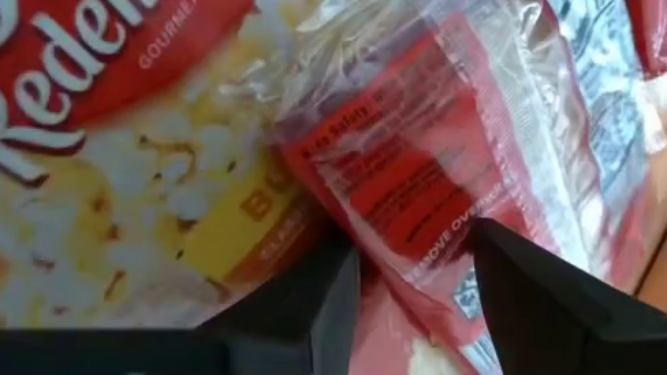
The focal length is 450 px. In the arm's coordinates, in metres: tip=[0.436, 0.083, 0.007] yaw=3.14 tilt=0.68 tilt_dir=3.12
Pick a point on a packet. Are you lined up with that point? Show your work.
Packet: at (454, 82)
Going straight down, the gripper lands at: (422, 234)
Error right in the picture ≈ 0.003 m
Error up in the picture ≈ 0.038 m
Picture right, in the arm's axes = (cos(yaw), sin(yaw)) = (cos(3.14), sin(3.14)) = (-1.000, 0.002)
Picture up, in the arm's axes = (-sin(yaw), cos(yaw)) = (-0.002, -1.000)
Move = error right · picture right + error up · picture up = 0.003 · (-1.000, 0.002) + 0.038 · (-0.002, -1.000) = (-0.003, -0.038) m
Target = tip + move = (0.436, 0.083) + (-0.003, -0.038) = (0.433, 0.045) m
Length of the move = √((-0.003)² + (-0.038)²) = 0.038 m
Lined up (within 0.02 m)? 0.038 ≥ 0.02, so no
